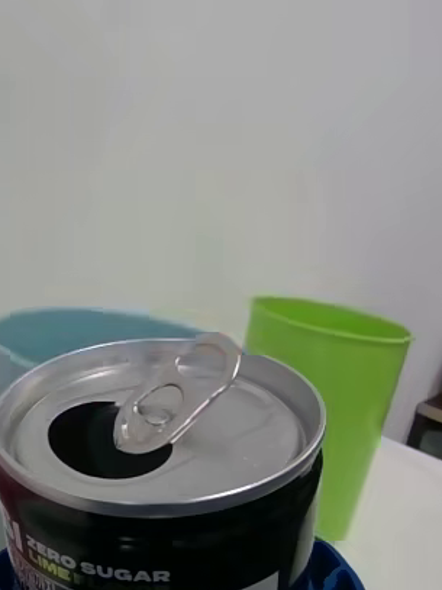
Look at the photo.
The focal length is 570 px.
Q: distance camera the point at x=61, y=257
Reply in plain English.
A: I'd estimate 0.539 m.
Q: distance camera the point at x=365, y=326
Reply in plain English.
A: I'd estimate 0.643 m.
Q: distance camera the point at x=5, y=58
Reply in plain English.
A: I'd estimate 0.457 m.
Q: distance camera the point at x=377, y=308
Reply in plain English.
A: I'd estimate 1.117 m.
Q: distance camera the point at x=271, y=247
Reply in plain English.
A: I'd estimate 0.798 m.
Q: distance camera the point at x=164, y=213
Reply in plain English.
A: I'd estimate 0.629 m.
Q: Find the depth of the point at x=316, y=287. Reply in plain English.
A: 0.922 m.
